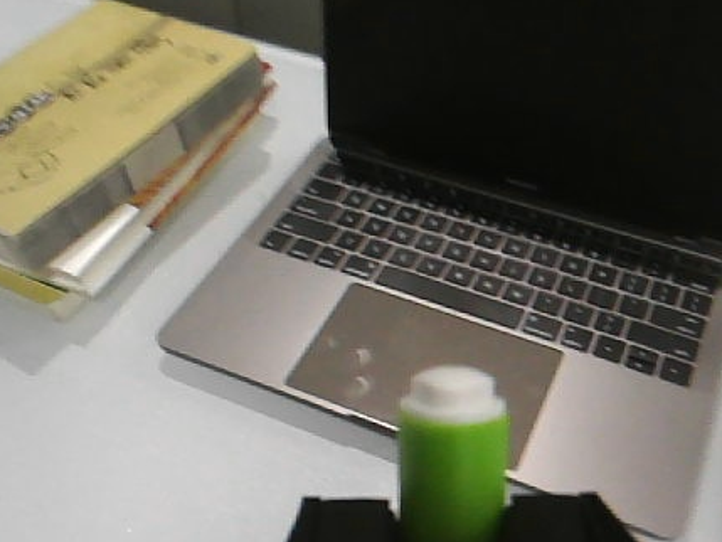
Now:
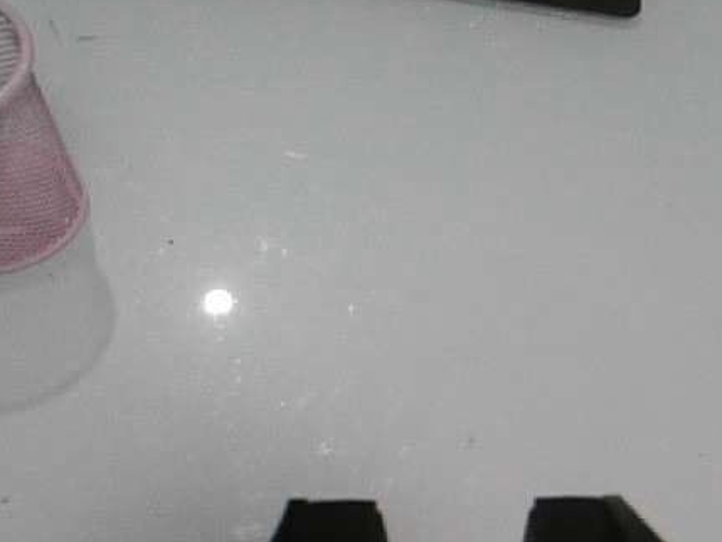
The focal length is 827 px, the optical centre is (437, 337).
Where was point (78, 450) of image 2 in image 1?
out of view
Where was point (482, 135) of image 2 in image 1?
out of view
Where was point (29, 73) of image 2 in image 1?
out of view
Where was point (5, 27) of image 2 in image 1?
out of view
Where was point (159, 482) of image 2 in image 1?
out of view
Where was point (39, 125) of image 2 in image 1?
out of view
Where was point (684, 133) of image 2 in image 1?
out of view
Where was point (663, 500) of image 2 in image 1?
out of view
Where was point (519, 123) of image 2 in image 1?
out of view
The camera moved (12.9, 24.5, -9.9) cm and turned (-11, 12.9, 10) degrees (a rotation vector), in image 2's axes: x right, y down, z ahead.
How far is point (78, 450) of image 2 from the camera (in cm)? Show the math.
Match in image 1: out of view, so can't triangulate
Depth ~ 36.4 cm
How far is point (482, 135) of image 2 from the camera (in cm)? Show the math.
Match in image 1: out of view, so can't triangulate
Depth ~ 47.7 cm
